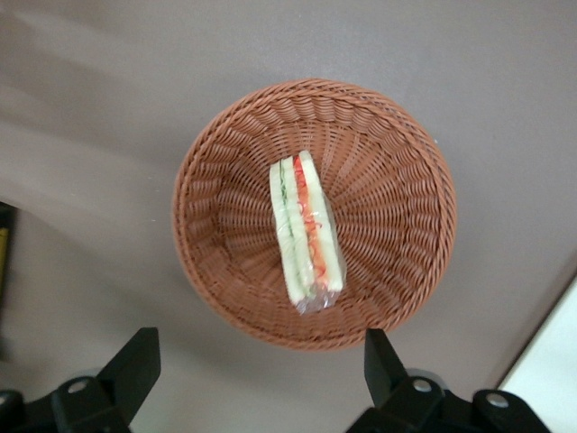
Of the reddish-brown wicker basket near x=397, y=181 and the sandwich near x=306, y=230, which lies nearer to the camera?
1. the reddish-brown wicker basket 2. the sandwich
2
Which is nearer to the camera, would you say: pixel x=143, y=161 or pixel x=506, y=36?
1. pixel x=506, y=36 2. pixel x=143, y=161
1
Compute the depth of pixel x=464, y=351 in camera coordinates.
1. 454 mm 2. 248 mm
1
Tell me how far into the scene the cream tray near x=555, y=360 sits, measured from the camera.
1. 445 mm 2. 205 mm
1
Is pixel x=424, y=411 less than 200 mm away from where the picture was taken?
1. Yes 2. No
1
